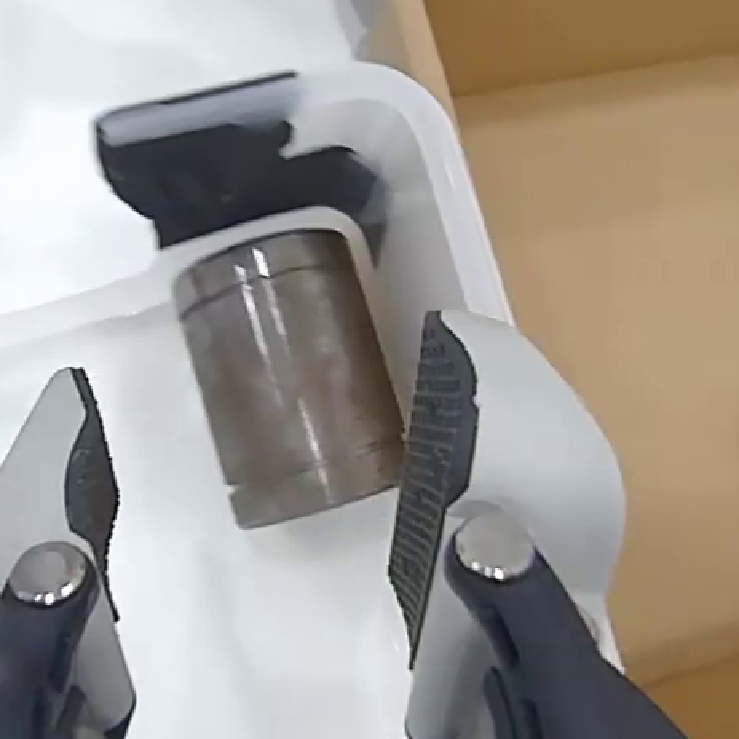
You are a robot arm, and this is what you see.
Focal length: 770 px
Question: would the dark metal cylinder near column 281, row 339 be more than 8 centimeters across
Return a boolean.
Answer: False

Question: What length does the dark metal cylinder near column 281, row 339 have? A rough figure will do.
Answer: 7 centimeters

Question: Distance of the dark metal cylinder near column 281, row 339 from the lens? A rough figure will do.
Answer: 19 centimeters

